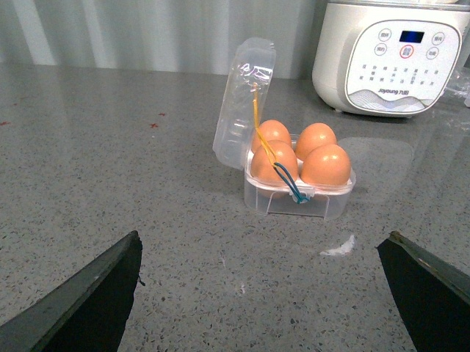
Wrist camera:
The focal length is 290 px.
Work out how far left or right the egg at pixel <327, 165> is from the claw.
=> My estimate is 3 in right.
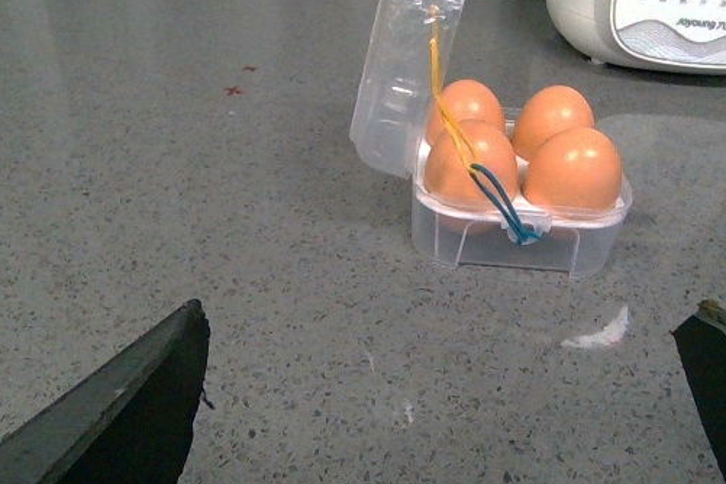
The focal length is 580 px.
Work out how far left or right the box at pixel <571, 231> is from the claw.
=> My estimate is 3 in right.
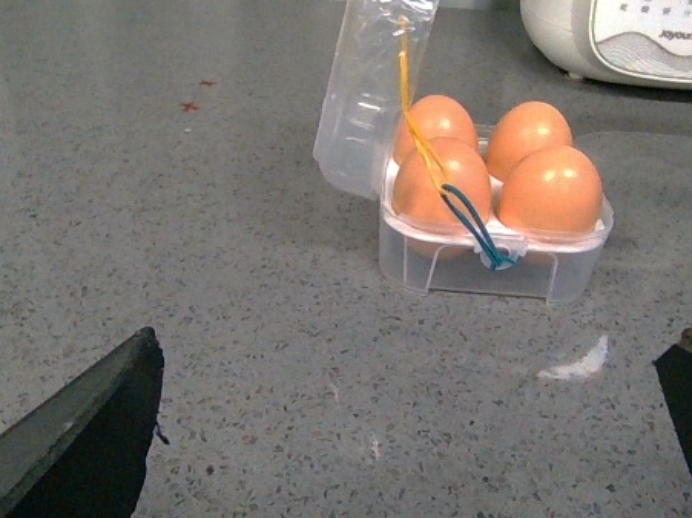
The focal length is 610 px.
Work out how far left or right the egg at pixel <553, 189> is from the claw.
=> My estimate is 3 in right.
